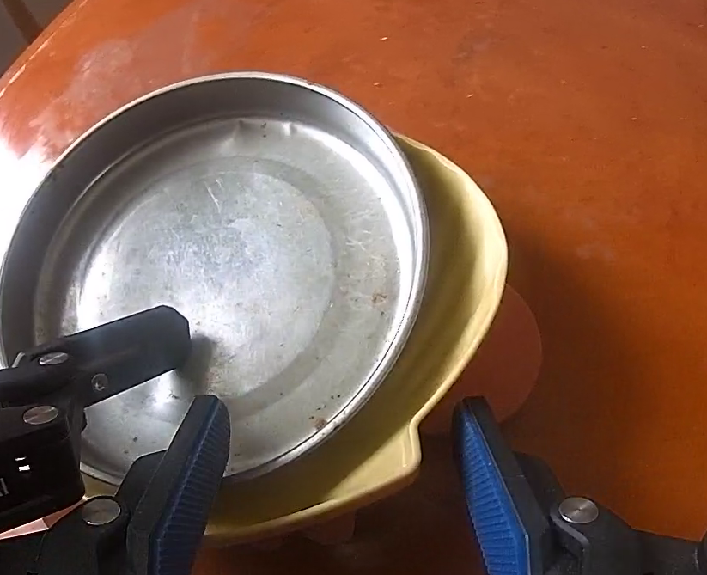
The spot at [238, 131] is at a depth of 7 inches.
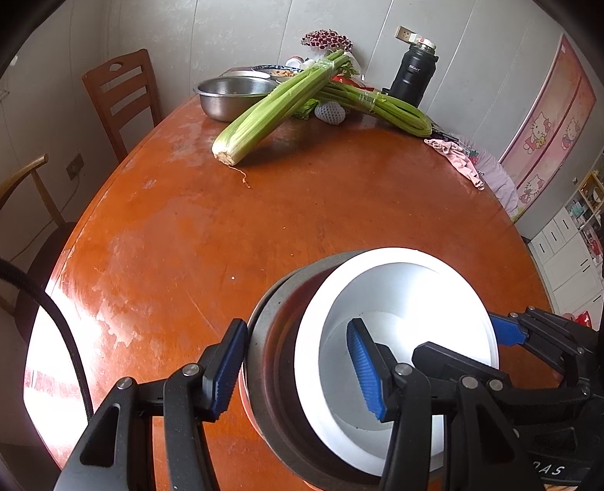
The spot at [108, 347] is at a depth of 5 inches.
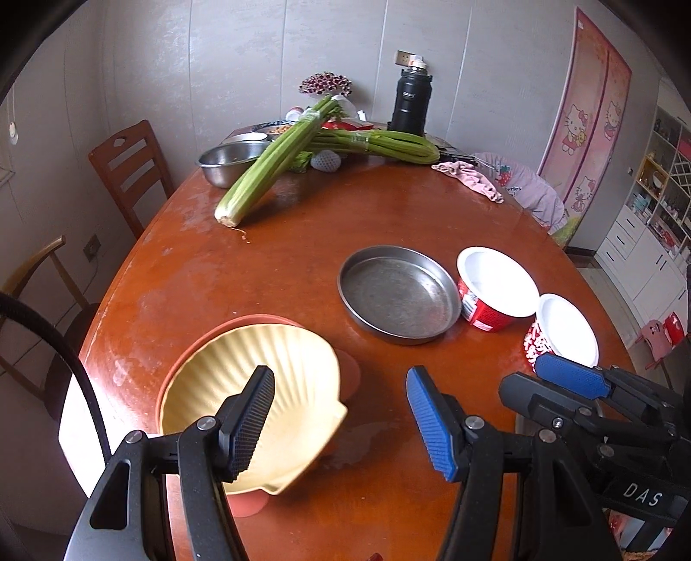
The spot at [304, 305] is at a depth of 11 inches.
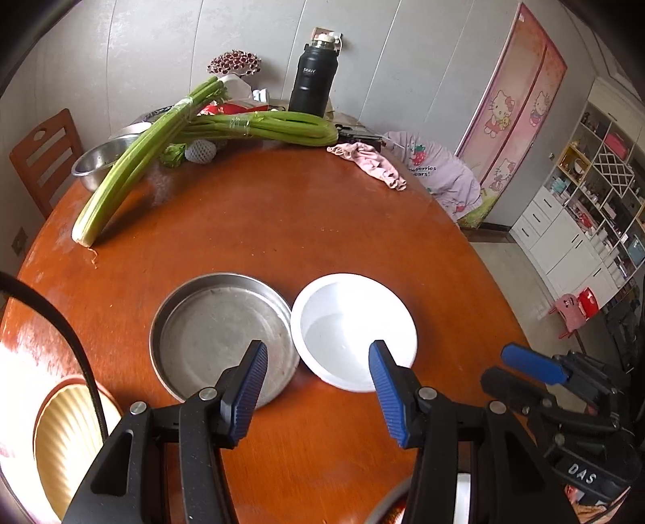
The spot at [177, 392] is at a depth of 6 inches.
